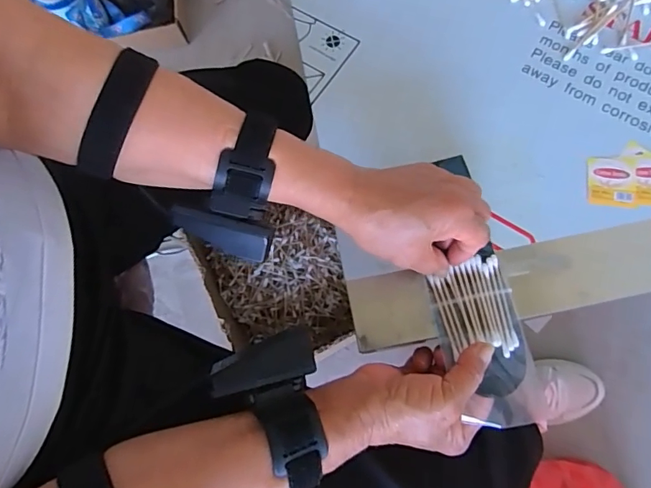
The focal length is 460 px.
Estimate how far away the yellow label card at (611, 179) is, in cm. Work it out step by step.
Opposite edges: (611, 158), (611, 206)
Actual size ≈ 4.2 cm
Size in the image = 206 − 158 = 48 px
Distance = focal length × actual size / size in the image = 460 × 4.2 / 48 = 40.2 cm
